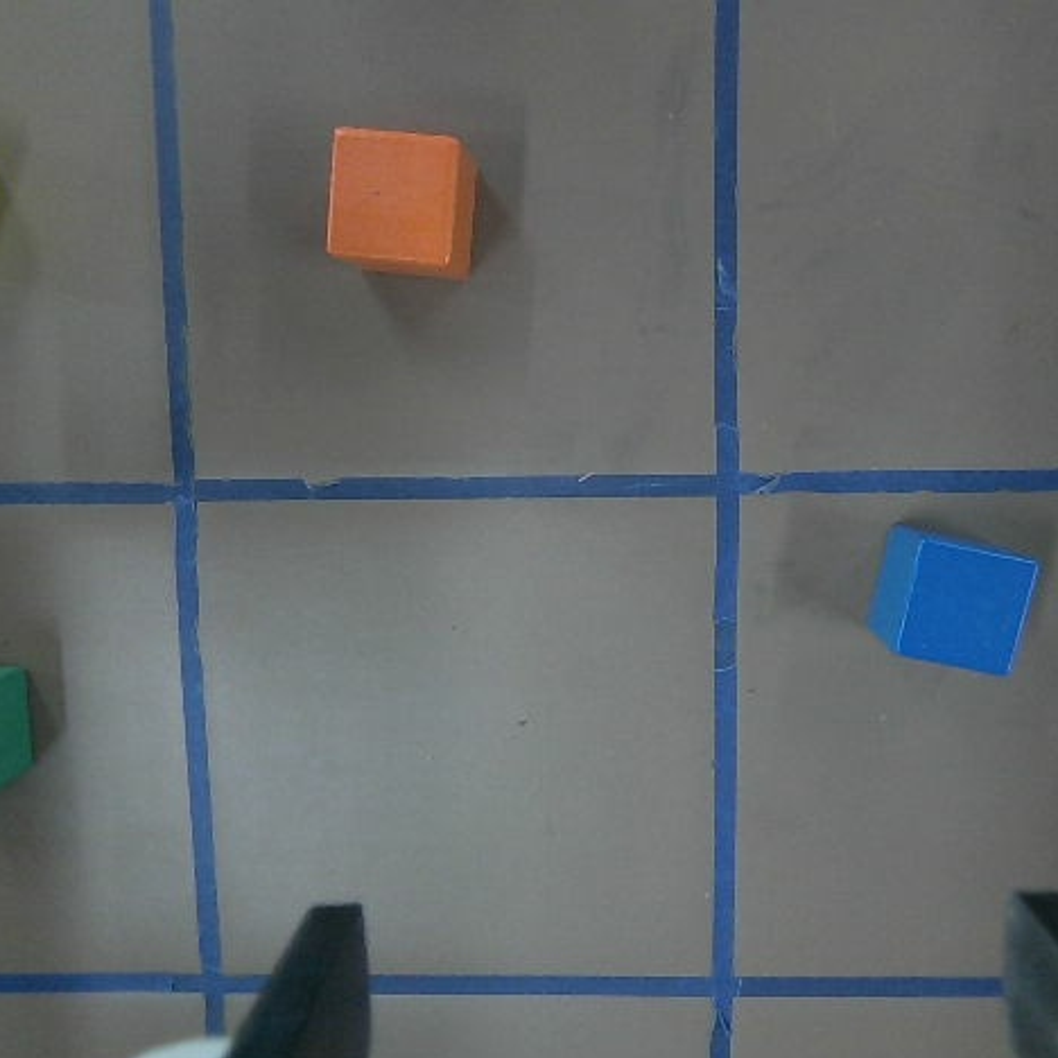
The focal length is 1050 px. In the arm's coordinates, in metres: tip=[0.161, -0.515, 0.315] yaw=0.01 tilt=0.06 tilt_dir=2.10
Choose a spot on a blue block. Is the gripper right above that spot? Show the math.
Blue block: at (950, 600)
Where the gripper would land: (650, 626)
Gap right in the image ≈ 0.119 m
Gap up in the image ≈ 0.016 m
Image right, in the arm's axes = (cos(yaw), sin(yaw)) = (cos(0.01), sin(0.01)) = (1.000, 0.010)
Image up, in the arm's axes = (-sin(yaw), cos(yaw)) = (-0.010, 1.000)
Move = gap right × image right + gap up × image up = 0.119 × (1.000, 0.010) + 0.016 × (-0.010, 1.000) = (0.119, 0.017) m
New position = tip + move = (0.161, -0.515) + (0.119, 0.017) = (0.280, -0.498) m
Length of the move = √(0.119² + 0.017²) = 0.120 m
Lined up (within 0.02 m)? 0.120 ≥ 0.02, so no
